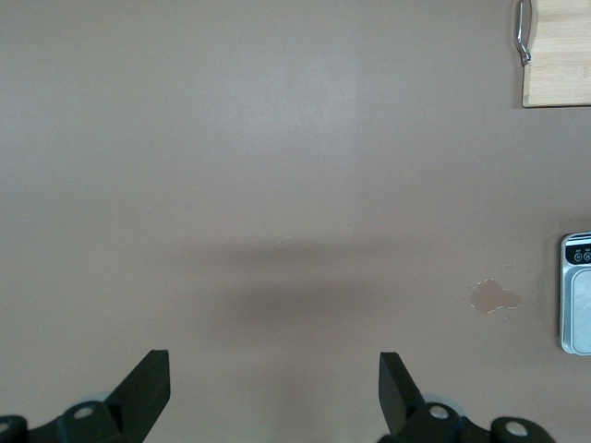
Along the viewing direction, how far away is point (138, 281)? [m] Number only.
0.595
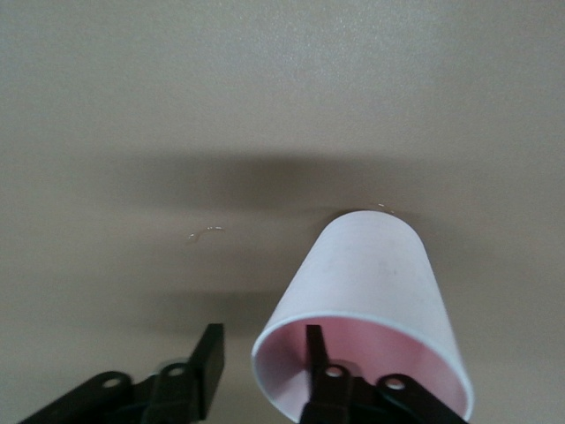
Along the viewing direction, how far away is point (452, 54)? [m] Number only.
0.166
